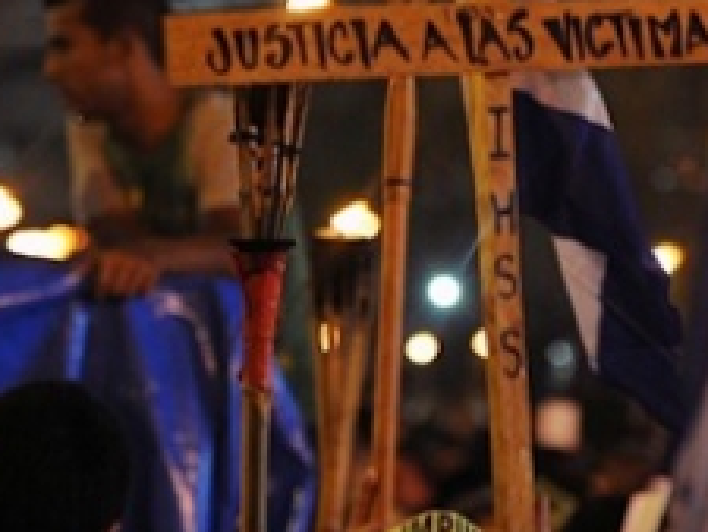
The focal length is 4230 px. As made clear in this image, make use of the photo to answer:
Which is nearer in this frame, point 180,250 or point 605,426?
point 180,250

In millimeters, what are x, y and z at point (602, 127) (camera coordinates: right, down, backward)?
(431, -240, -7320)

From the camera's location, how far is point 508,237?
6177 millimetres

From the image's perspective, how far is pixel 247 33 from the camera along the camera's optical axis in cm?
624

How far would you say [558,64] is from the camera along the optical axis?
239 inches

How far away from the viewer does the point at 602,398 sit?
2280 cm

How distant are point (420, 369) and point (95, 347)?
1912cm

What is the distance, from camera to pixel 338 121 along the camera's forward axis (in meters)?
28.2

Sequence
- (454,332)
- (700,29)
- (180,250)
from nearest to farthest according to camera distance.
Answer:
(700,29), (180,250), (454,332)

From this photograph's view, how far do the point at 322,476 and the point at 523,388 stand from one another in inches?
119

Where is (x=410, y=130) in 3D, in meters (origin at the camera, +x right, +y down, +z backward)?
(0.10, -0.25, -7.75)

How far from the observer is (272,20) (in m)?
6.21

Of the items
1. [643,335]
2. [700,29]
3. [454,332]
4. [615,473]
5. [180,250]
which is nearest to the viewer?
[700,29]

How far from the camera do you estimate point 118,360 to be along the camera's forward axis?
31.6ft

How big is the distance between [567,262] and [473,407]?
2424 centimetres

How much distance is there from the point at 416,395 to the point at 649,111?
12.1 feet

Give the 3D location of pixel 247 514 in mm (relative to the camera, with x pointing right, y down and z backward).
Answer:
(-170, 395, -6747)

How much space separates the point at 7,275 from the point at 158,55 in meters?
0.90

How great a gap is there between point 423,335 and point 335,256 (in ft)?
48.6

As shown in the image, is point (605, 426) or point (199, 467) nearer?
point (199, 467)

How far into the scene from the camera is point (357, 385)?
919 centimetres

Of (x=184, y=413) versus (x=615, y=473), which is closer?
(x=184, y=413)

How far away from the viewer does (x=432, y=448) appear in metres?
18.8
